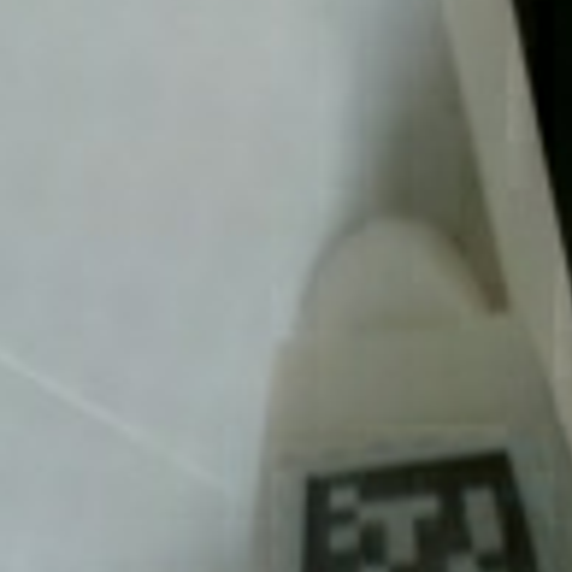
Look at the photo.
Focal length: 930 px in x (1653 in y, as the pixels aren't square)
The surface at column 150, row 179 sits 13.6 cm from the camera.
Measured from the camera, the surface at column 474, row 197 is 13.3 cm away.
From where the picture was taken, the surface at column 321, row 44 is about 13.2 cm away.
